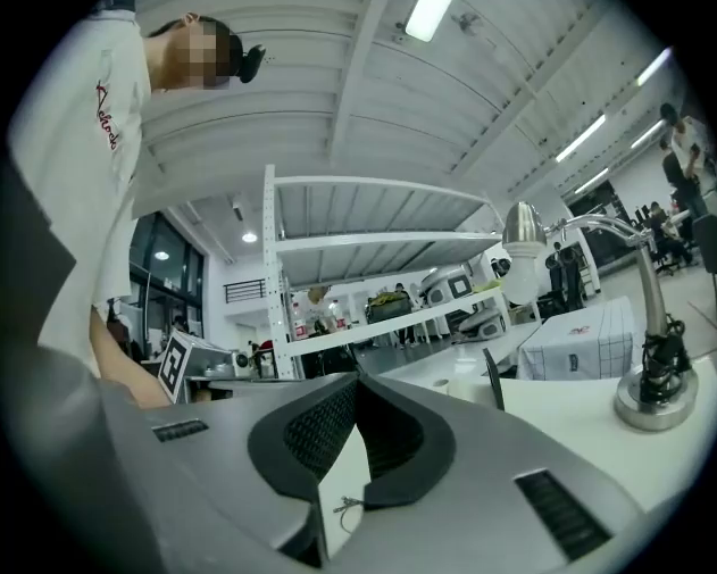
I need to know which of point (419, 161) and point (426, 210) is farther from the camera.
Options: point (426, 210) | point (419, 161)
point (419, 161)
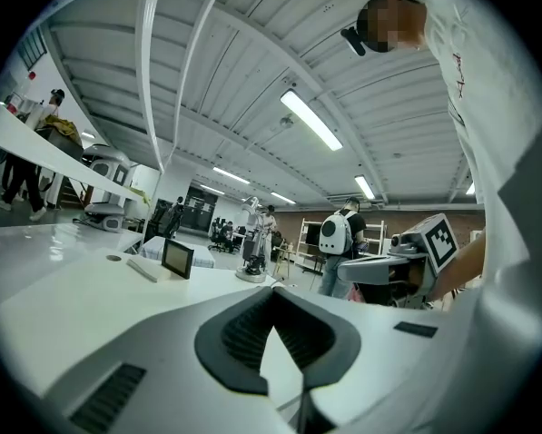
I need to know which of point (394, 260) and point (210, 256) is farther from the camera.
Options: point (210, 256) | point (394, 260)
point (210, 256)
